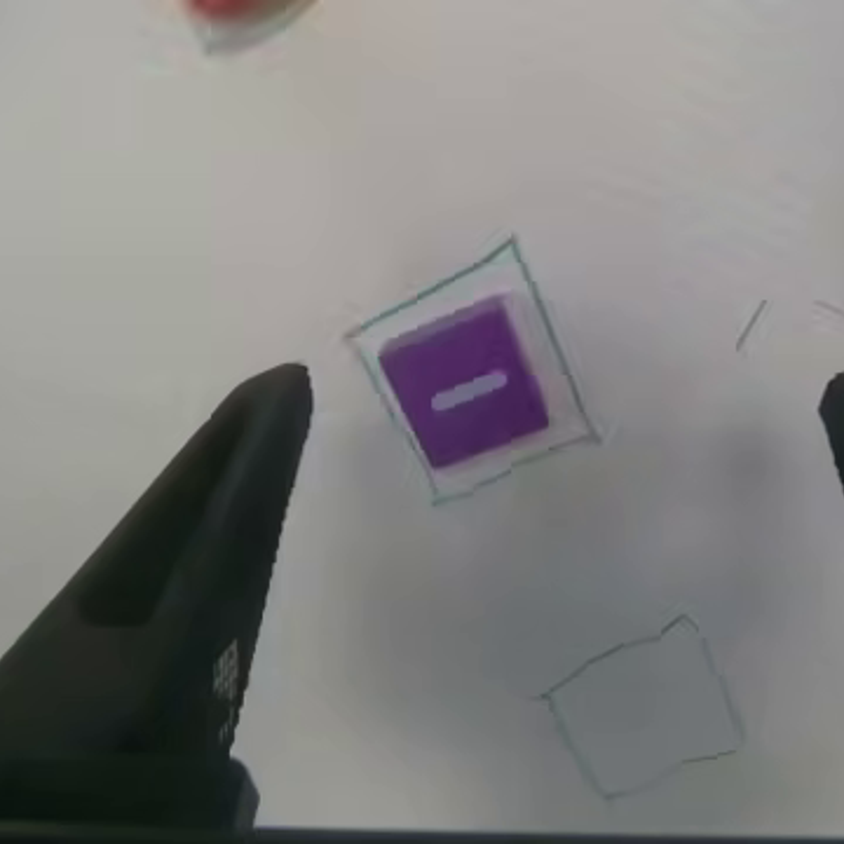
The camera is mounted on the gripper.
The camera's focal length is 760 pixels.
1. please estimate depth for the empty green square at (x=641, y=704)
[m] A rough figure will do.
0.22
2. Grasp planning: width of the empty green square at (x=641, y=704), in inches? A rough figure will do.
2
